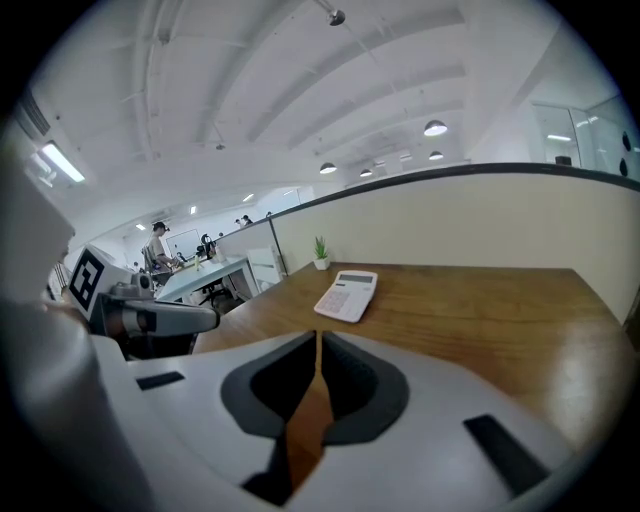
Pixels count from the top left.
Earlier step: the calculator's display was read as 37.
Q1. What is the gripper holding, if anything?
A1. The gripper is not holding anything.

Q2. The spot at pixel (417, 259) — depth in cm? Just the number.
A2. 42.9

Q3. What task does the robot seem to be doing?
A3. Reaching toward a calculator

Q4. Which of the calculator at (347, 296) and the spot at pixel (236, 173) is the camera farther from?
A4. spot at pixel (236, 173)

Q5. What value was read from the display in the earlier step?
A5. 37

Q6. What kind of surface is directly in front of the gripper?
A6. A brown wooden desk

